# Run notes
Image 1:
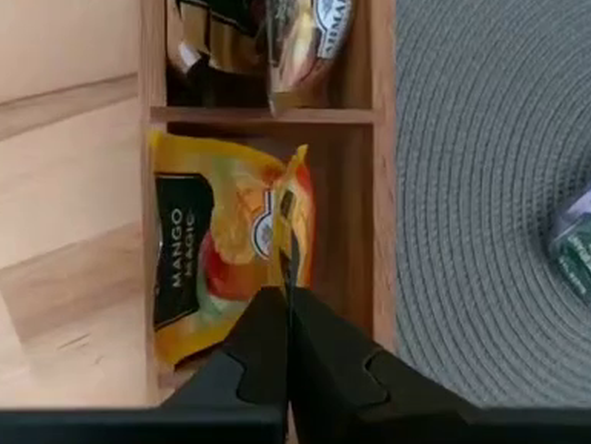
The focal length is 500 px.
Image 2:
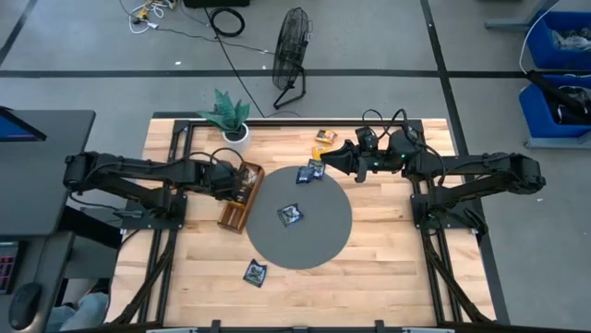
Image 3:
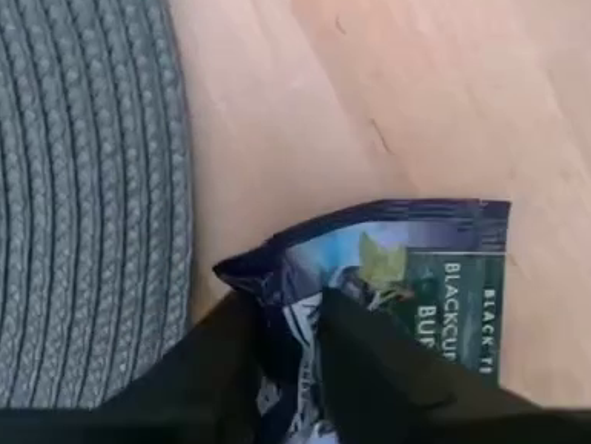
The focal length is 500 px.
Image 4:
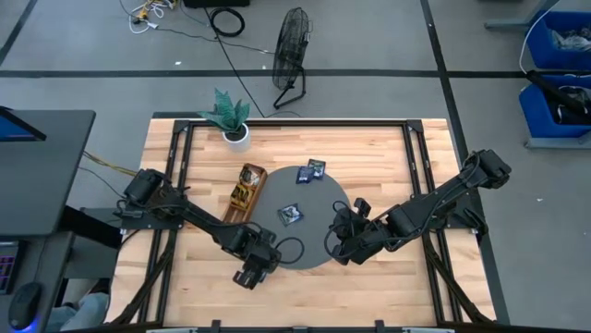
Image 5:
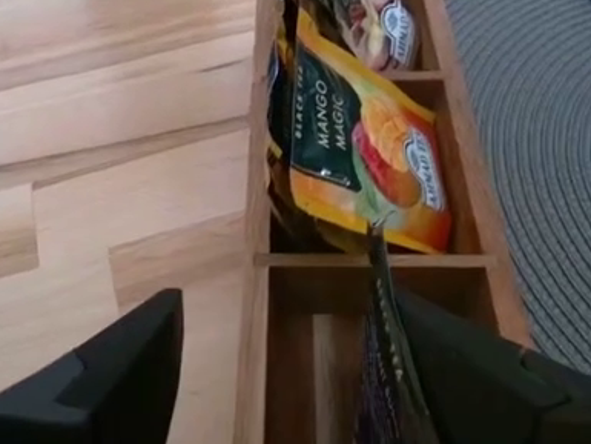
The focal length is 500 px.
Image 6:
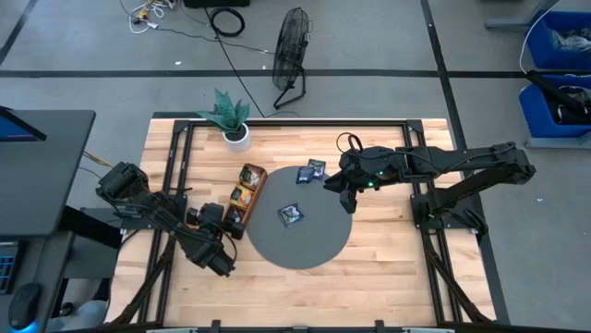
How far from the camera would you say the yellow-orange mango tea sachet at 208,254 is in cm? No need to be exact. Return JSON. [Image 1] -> {"estimate_cm": 13}
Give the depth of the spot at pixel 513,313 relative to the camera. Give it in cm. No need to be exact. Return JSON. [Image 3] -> {"estimate_cm": 13}
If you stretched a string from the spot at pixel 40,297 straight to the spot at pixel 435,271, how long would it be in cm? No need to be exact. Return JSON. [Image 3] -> {"estimate_cm": 9}
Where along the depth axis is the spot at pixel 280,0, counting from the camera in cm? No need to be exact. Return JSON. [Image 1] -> {"estimate_cm": 13}
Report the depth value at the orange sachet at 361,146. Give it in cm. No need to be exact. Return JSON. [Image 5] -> {"estimate_cm": 15}
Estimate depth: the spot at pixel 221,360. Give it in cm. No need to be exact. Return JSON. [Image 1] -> {"estimate_cm": 7}
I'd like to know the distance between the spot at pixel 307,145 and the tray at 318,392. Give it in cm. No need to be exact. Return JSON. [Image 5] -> {"estimate_cm": 9}
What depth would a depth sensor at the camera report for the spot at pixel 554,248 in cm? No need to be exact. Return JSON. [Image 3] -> {"estimate_cm": 13}
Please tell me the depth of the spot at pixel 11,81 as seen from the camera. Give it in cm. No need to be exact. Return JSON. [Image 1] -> {"estimate_cm": 17}
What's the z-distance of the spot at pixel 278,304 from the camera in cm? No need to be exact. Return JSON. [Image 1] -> {"estimate_cm": 10}
